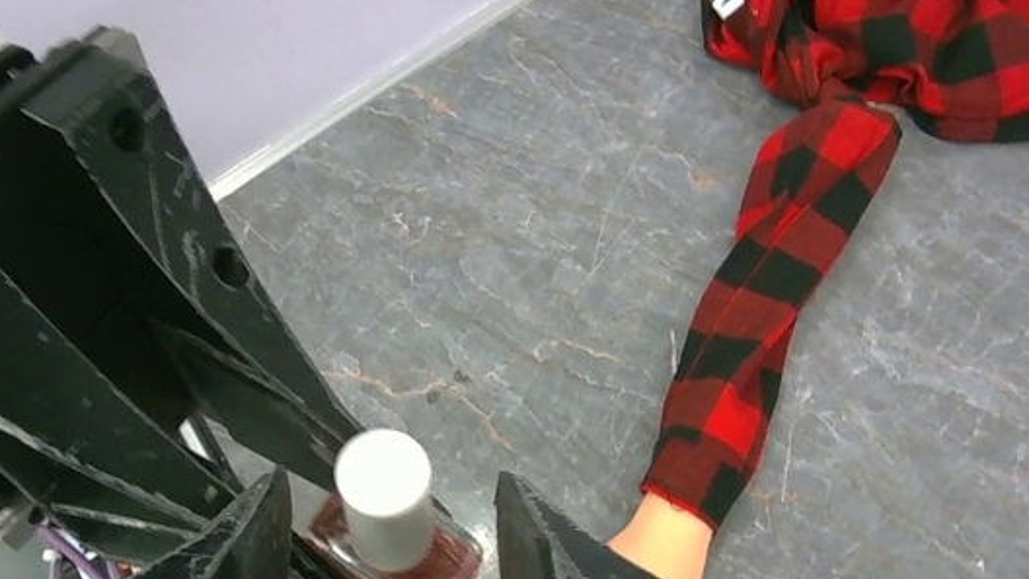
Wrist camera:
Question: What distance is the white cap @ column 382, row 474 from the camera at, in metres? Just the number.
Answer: 0.125

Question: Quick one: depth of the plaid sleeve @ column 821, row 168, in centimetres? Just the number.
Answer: 52.8

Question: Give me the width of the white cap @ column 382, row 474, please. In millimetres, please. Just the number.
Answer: 14

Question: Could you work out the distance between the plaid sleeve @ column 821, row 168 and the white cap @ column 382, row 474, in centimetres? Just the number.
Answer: 52.7

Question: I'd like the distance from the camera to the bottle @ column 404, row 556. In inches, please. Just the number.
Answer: 5.6

